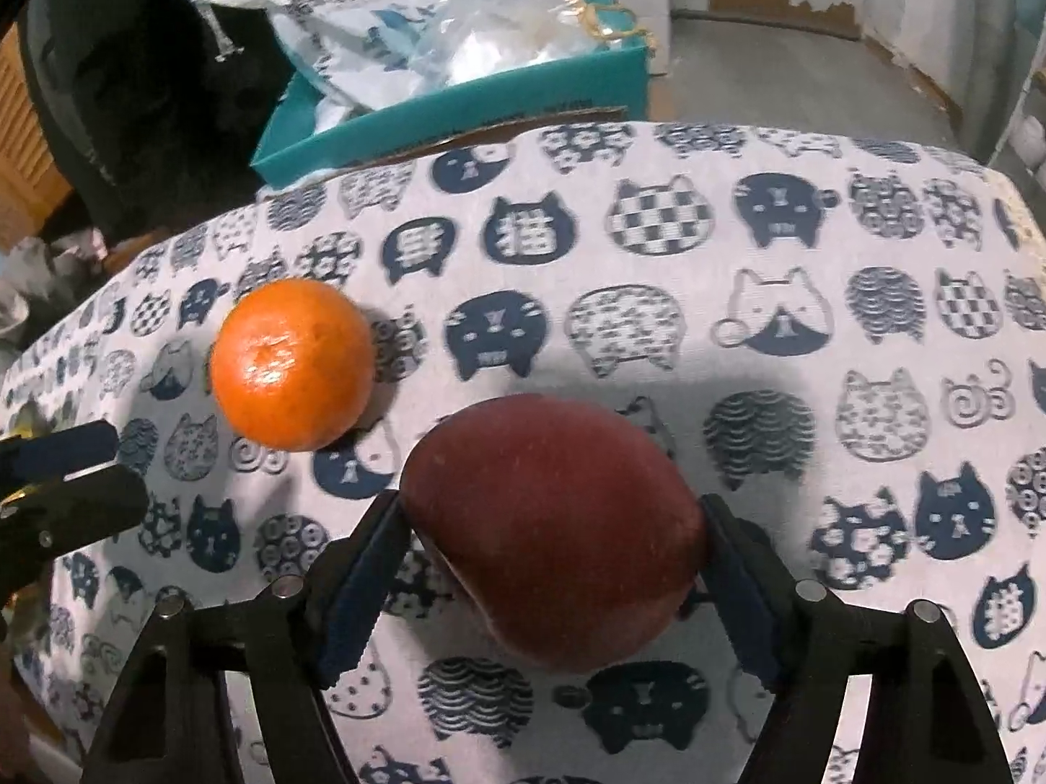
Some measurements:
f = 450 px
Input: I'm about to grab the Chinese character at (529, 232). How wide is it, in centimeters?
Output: My estimate is 2.3 centimeters.
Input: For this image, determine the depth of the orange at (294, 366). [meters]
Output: I'd estimate 0.125 meters.
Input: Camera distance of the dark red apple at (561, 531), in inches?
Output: It's 3.4 inches away.
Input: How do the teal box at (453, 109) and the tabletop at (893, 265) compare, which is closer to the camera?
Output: The tabletop is nearer.
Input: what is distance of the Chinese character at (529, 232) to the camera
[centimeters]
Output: It's roughly 17.2 centimeters from the lens.
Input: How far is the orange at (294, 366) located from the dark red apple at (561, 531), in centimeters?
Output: It's about 9.8 centimeters.
